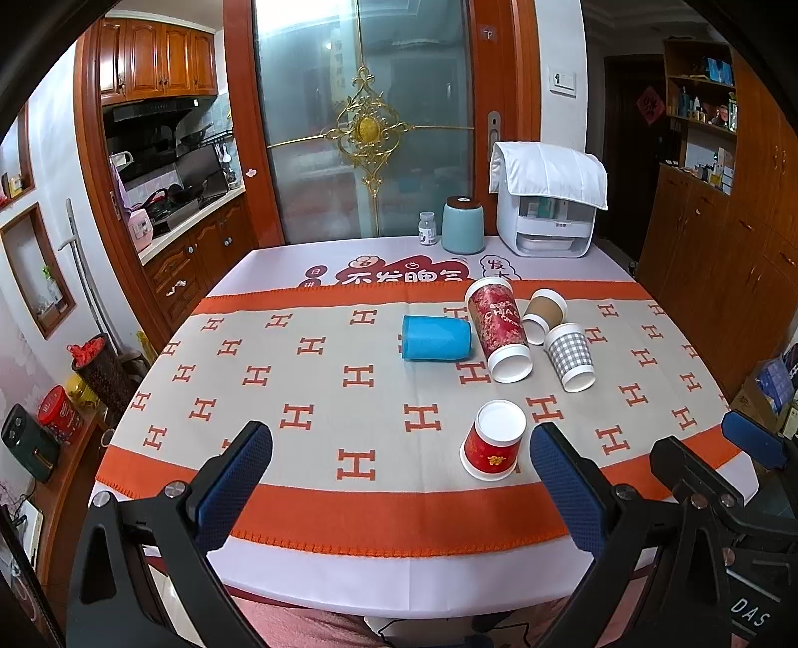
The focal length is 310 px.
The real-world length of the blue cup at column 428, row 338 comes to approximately 4.0 inches.
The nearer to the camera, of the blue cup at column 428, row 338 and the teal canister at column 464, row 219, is the blue cup.
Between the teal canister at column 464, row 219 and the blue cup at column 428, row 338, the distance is 16.4 inches.
